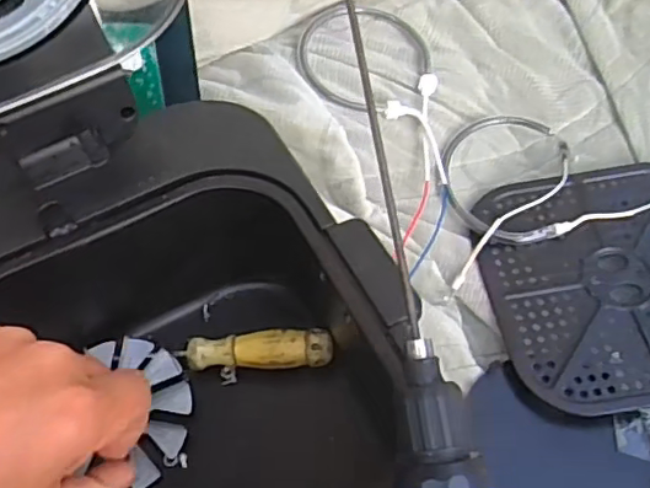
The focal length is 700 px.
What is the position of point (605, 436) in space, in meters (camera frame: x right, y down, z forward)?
(0.212, 0.146, 0.538)

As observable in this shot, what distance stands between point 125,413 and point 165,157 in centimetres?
22.0

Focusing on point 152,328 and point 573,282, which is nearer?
point 152,328

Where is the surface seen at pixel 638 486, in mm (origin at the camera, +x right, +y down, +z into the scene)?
(226, 174, 514)

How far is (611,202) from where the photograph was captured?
617mm

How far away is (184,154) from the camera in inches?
19.32

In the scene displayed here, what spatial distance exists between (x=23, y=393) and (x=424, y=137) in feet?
1.408

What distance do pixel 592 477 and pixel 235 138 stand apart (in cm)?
36.0

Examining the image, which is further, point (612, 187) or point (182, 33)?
point (612, 187)

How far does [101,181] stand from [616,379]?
41.0 centimetres

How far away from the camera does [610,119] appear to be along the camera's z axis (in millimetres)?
667

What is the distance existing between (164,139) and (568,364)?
353mm

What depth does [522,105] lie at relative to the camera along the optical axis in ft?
2.232

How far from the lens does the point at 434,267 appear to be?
1.942 ft

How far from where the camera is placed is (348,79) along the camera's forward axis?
0.652 meters

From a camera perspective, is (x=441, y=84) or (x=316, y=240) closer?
(x=316, y=240)

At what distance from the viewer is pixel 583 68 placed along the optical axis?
2.229 feet

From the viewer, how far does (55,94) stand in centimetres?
42.2

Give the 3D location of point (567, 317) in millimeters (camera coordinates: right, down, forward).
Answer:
(197, 60, 578)

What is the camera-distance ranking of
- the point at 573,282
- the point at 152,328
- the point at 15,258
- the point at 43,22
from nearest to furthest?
the point at 43,22 → the point at 15,258 → the point at 152,328 → the point at 573,282

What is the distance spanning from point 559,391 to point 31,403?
0.397 m

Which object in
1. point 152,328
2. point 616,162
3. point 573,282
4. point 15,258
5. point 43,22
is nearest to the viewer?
point 43,22

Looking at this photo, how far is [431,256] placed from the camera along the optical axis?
0.604 metres
